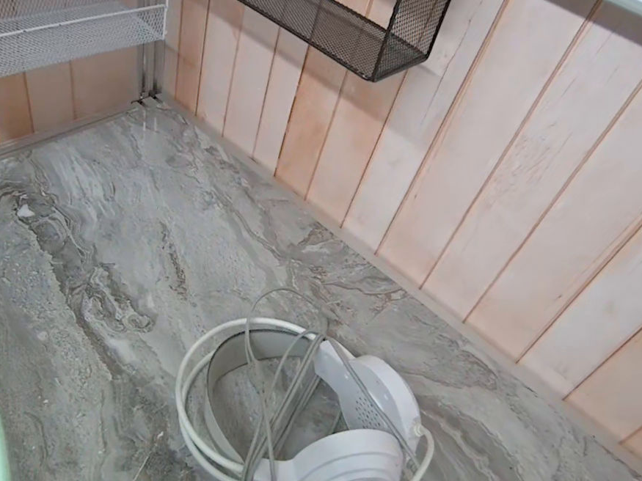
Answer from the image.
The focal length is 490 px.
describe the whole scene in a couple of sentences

White wired headphones lie near the bottom of the view on a grey, marble-patterned surface, with their cable looped around them. Pale pinkish wood planks form the wall behind. A dark mesh basket is at the top and a white mesh shelf or basket is at the upper left.

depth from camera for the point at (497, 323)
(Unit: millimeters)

656 mm

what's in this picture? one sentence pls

A pair of white headphones with a coiled cable sits on a grey marble-patterned surface next to a wood-plank wall.

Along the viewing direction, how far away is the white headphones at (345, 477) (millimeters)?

380 mm

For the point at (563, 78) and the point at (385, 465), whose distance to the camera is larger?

The point at (563, 78)

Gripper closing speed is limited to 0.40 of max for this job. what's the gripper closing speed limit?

0.40 of max

